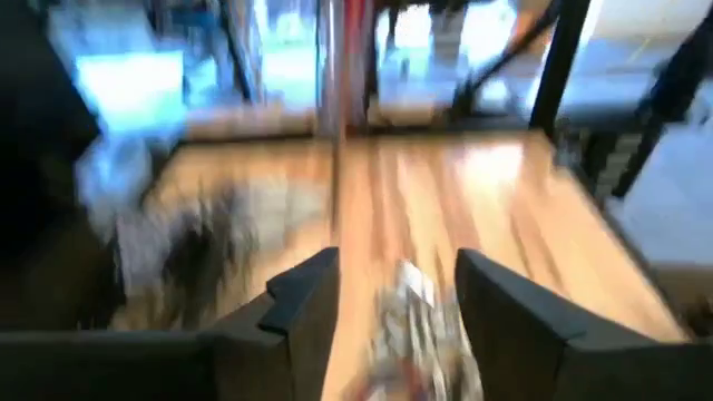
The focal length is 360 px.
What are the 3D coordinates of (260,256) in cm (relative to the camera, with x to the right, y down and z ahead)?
(-14.1, 7.5, 51.1)

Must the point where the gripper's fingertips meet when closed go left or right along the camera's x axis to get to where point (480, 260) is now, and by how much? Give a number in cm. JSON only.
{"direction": "right", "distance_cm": 2.2}

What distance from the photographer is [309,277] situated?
0.083 m

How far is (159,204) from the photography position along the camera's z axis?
23.91 inches

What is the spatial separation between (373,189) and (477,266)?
520 mm

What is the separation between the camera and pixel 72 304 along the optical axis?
363 millimetres

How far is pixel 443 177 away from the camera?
619mm

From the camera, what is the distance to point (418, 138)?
71.8cm

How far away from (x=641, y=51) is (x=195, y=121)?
11.525 ft

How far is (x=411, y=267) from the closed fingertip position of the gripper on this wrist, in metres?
0.375

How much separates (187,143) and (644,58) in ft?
11.262

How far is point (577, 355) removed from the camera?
5.4 centimetres

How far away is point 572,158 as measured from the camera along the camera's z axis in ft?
2.051

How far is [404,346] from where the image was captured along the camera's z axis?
394 mm

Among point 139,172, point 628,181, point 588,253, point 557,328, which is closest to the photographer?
point 557,328

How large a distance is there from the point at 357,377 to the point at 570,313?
35.1 centimetres

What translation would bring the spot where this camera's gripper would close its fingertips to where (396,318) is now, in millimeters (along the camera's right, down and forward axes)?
(32, 113, 309)

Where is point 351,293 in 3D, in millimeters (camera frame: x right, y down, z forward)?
(-10, 112, 453)

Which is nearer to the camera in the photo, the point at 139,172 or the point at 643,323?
the point at 643,323

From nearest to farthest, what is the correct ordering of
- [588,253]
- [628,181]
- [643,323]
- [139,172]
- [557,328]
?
[557,328]
[643,323]
[588,253]
[139,172]
[628,181]

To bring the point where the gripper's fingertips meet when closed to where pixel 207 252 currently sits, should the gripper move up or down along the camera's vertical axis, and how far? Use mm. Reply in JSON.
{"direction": "down", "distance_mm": 34}

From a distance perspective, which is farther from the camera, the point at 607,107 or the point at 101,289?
the point at 607,107

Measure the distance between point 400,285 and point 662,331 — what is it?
289 mm

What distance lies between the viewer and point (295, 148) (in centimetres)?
71.7

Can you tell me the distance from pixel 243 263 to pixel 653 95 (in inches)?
32.94

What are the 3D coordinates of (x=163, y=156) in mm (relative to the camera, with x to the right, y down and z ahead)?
(-395, -96, 719)

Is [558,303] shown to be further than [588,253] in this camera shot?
No
